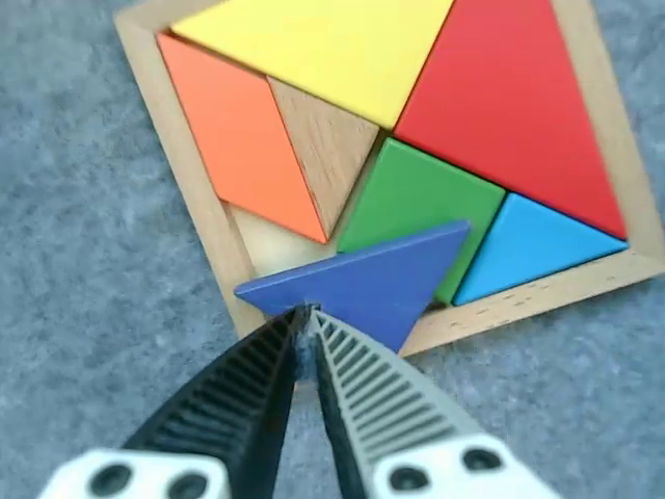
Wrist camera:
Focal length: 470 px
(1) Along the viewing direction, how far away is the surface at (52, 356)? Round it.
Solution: The surface at (52, 356) appears at a camera distance of 0.15m.
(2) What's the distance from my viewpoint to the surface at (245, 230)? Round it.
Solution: The image puts the surface at (245, 230) at a depth of 0.14m.
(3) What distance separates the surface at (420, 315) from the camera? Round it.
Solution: The distance between the camera and the surface at (420, 315) comes out to 0.13m.
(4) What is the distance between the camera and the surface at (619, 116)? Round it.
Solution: The z-distance from the camera to the surface at (619, 116) is 0.12m.
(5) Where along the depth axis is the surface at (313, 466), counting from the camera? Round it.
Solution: The distance from the camera to the surface at (313, 466) is 0.15m.
